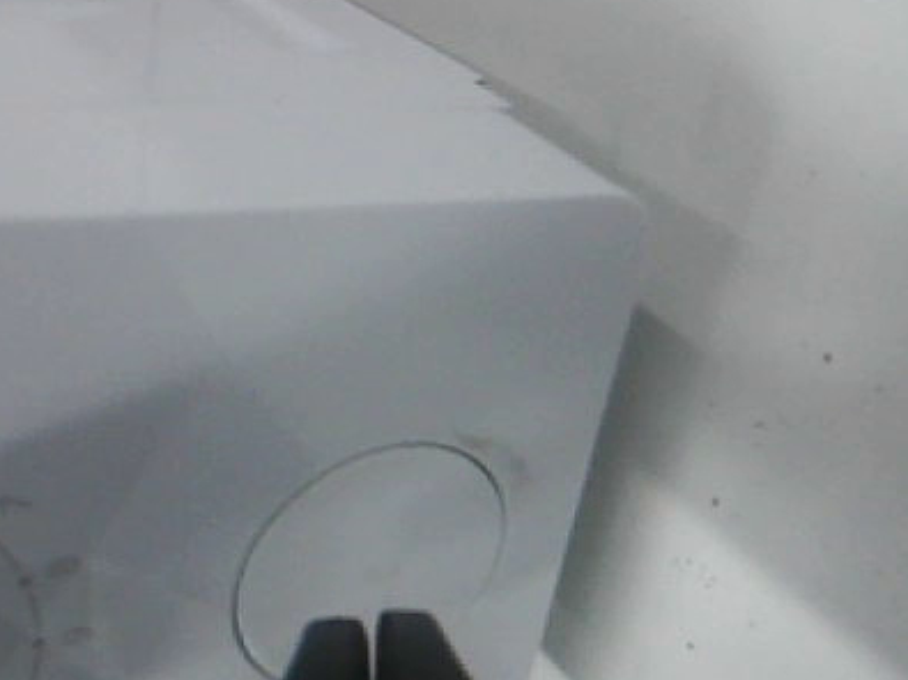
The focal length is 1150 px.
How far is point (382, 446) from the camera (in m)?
0.127
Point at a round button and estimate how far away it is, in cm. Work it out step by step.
Location: (394, 529)
Opposite edges: (236, 592), (501, 507)
Size in the image = sqrt((501 - 236)^2 + (592 - 507)^2) = 278 px
True size: about 3.4 cm
Depth = focal length * true size / size in the image = 1150 * 3.4 / 278 = 14.1 cm
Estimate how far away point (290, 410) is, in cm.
11.8
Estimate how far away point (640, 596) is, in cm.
16.6
